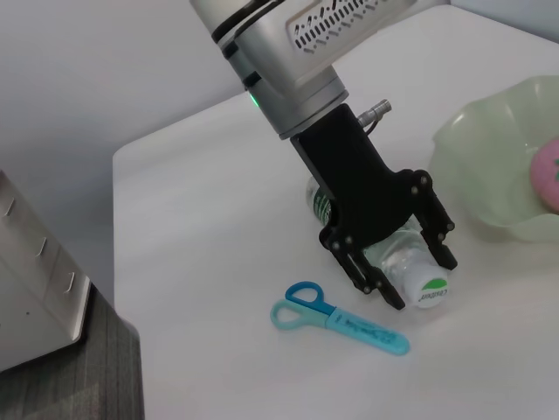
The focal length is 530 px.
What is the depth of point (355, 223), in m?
0.363
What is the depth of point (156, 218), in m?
0.646
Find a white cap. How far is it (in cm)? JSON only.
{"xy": [425, 282], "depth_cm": 37.6}
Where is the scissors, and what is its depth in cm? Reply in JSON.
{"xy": [319, 314], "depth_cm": 43.2}
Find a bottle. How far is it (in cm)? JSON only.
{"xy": [403, 255], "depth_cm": 39.4}
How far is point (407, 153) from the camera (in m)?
0.580
